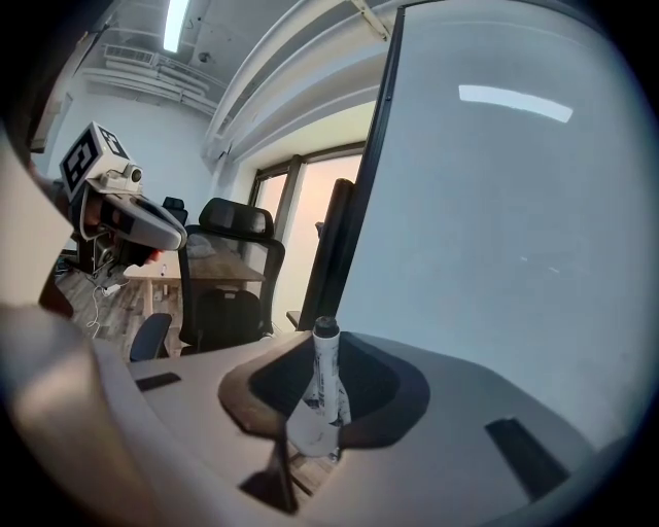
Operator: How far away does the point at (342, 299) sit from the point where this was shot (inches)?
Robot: 6.1 in
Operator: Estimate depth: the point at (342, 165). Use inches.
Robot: 43.1 in
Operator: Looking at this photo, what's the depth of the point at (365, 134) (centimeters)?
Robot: 83.5 cm
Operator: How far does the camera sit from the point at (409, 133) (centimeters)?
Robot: 11.8 cm
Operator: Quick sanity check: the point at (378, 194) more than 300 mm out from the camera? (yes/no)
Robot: no
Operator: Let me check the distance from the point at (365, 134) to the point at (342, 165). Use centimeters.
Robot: 30.1 cm
